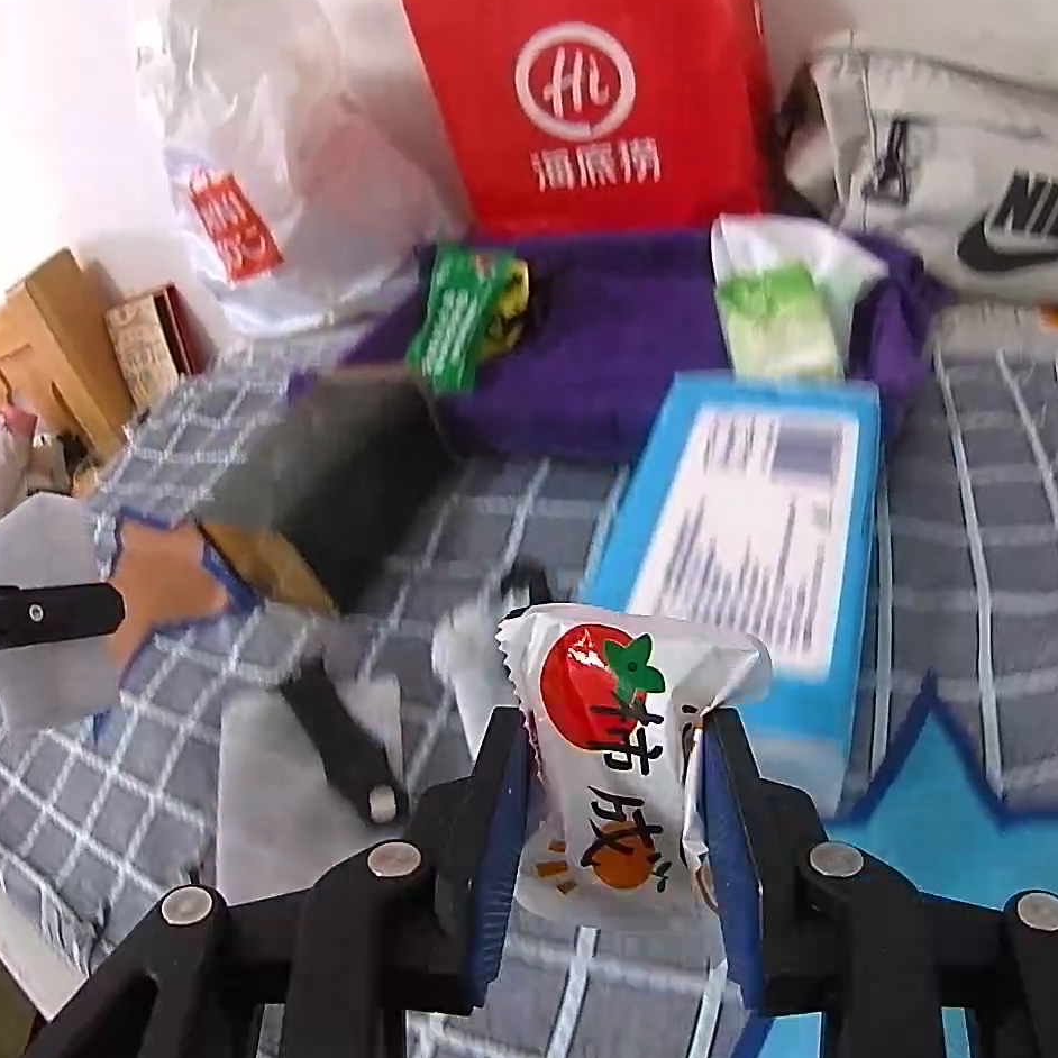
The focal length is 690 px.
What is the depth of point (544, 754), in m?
0.117
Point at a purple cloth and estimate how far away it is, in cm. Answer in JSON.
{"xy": [622, 307], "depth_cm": 45.2}
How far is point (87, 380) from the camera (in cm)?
78.6
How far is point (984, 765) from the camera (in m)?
0.210
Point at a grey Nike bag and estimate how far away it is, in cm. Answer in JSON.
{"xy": [1028, 195], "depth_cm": 33.8}
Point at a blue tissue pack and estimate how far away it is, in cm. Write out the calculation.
Location: (747, 510)
Opposite edges: (588, 574), (865, 602)
Span in the image = √((865 - 588)² + (602 - 574)²) = 278 px
Physical span ≈ 9.1 cm
Distance = focal length · physical span / span in the image = 690 · 9.1 / 278 = 22.6 cm
